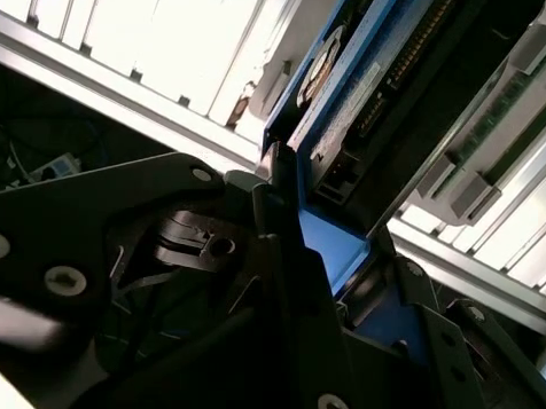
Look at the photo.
How far is the spot at column 431, row 291 from me, looking through this camera (centimetres)? Format: JSON -> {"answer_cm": 12.1}
Range to the spot at column 62, row 60 (centimetres)? Format: JSON -> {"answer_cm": 34.2}
How far is the spot at column 271, row 188 from me, looking through this camera (centimetres)? Format: JSON -> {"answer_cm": 12.1}
